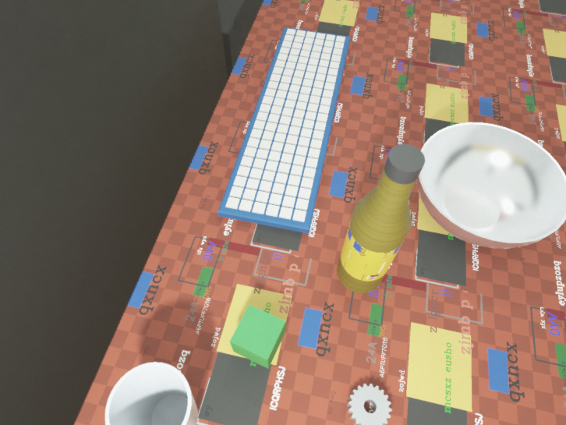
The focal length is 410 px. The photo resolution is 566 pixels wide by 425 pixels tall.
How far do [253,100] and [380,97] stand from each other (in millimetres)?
219

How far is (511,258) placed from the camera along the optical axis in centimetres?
54.3

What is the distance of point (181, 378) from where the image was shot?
365mm

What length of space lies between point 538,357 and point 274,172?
409 mm

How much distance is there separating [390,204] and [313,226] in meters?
0.208

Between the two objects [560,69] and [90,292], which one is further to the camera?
[90,292]

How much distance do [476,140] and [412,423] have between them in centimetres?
39.9

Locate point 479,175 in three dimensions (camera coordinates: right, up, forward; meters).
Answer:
(0.296, 0.056, 0.607)

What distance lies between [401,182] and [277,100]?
387 millimetres

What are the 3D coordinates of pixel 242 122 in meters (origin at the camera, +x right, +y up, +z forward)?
(-0.067, 0.148, 0.671)

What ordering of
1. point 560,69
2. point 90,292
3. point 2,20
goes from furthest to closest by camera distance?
point 90,292 > point 560,69 > point 2,20

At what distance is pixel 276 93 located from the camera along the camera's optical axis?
68.9cm

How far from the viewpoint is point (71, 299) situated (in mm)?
791

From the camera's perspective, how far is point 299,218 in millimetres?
554

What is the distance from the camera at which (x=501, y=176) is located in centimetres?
59.6

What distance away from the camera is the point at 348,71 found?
742 mm

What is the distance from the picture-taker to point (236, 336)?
43.9 cm

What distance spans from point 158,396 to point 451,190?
47.4 cm

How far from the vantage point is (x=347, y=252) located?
0.460 meters

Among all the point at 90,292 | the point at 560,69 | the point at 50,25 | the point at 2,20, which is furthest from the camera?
the point at 90,292

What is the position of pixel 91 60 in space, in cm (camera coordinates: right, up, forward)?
(-33.4, 26.5, 71.5)

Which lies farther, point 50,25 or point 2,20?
point 50,25
